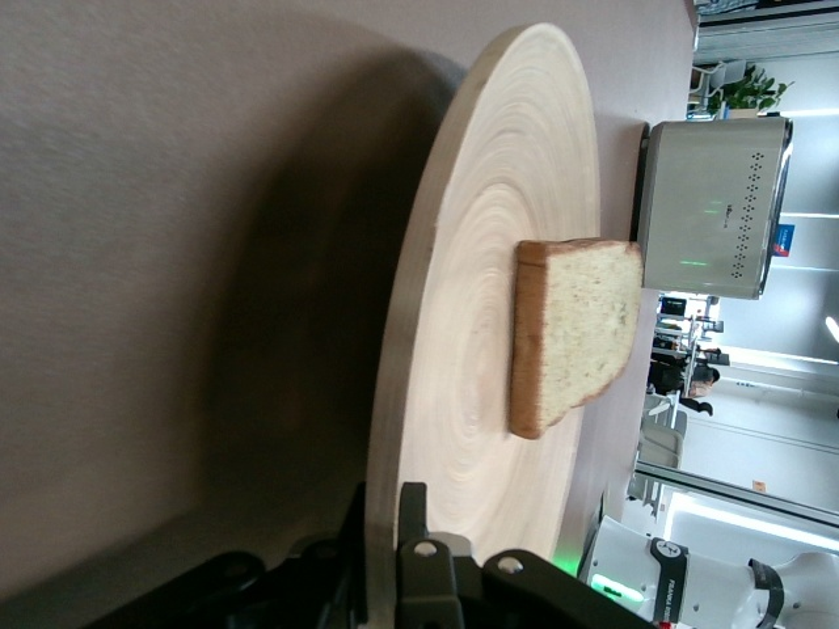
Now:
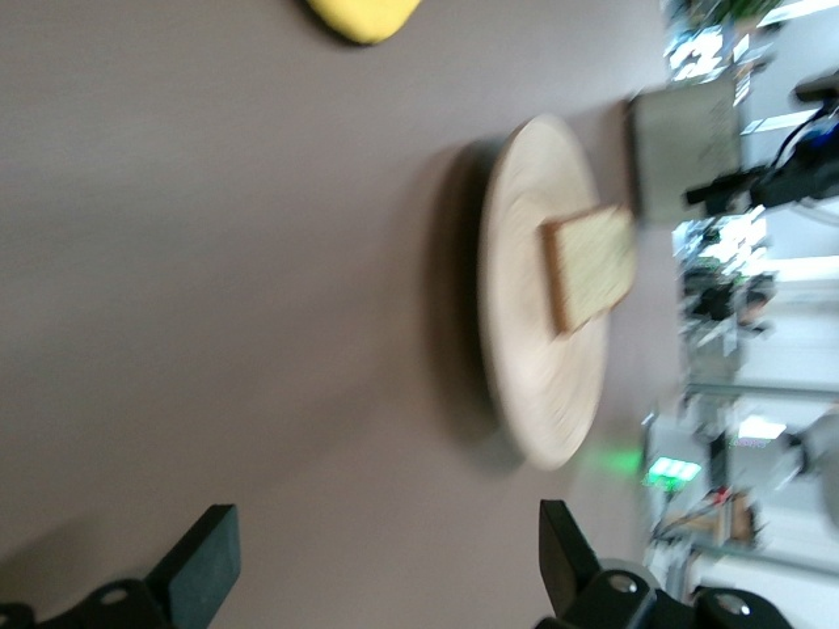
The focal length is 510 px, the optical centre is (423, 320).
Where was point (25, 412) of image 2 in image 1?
out of view
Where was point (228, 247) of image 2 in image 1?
out of view
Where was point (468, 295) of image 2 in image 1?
[340, 355]
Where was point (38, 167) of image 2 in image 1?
out of view
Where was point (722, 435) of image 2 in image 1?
[682, 555]
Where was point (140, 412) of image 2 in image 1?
out of view
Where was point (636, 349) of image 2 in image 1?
[600, 432]
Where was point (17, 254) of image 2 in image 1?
out of view
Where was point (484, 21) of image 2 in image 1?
out of view
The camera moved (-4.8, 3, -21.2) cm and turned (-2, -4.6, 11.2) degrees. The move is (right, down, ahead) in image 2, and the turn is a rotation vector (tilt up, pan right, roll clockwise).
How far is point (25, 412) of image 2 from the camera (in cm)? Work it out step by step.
Same point in image 1: out of view, so can't triangulate
Depth by eye ≈ 15.5 cm
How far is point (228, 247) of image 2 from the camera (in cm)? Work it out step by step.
Same point in image 1: out of view, so can't triangulate
Depth by eye ≈ 21.6 cm
